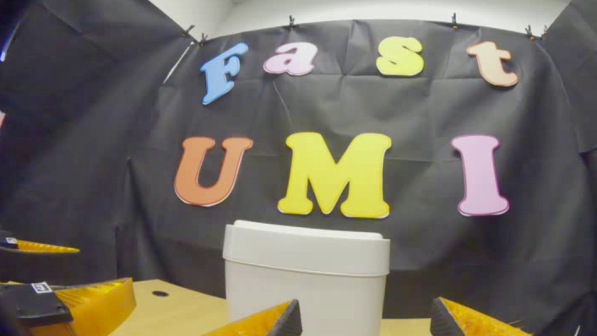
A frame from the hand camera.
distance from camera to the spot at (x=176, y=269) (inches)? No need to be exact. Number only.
35

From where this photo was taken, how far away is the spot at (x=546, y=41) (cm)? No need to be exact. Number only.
64

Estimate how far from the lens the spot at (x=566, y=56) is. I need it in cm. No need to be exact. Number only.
54

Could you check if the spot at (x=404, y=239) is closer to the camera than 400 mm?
No

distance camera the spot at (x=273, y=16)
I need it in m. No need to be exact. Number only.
1.74

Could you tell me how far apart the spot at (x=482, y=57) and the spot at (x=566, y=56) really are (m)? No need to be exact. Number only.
0.37

